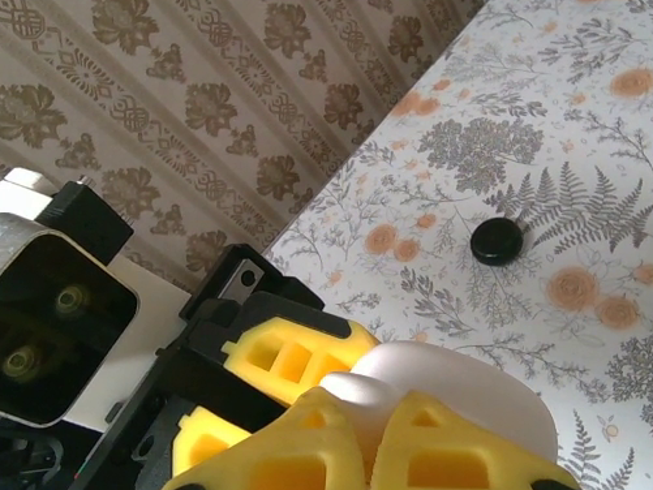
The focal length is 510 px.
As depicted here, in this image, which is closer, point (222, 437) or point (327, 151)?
point (222, 437)

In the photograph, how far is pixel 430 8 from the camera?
0.750 m

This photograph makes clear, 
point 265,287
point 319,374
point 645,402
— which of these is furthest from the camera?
point 645,402

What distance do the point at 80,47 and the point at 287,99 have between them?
25.3 centimetres

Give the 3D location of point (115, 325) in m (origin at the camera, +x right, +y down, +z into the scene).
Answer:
(-0.059, 0.022, 0.147)

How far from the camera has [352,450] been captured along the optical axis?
7.1cm

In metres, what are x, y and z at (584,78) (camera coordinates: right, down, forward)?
(0.281, -0.181, 0.528)

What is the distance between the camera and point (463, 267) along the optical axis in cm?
48.7

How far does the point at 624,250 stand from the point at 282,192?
0.466m

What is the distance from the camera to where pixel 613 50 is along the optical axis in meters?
0.527

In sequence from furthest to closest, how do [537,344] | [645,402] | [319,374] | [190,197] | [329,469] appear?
[190,197] > [537,344] > [645,402] > [319,374] > [329,469]

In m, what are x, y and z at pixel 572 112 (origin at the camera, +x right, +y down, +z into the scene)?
(0.258, -0.139, 0.512)

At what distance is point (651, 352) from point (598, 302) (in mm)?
54

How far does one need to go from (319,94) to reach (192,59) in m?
0.184

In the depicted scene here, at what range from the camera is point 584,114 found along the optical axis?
50.3 cm

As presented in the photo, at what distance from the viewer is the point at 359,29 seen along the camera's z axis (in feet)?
2.301

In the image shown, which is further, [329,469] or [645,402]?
[645,402]

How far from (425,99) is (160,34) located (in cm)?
33.2

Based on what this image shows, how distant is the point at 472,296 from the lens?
0.464 m

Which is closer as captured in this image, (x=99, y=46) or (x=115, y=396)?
(x=115, y=396)

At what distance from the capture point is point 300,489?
7.5 centimetres

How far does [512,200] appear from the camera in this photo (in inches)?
19.56

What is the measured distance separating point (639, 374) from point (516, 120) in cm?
30.7
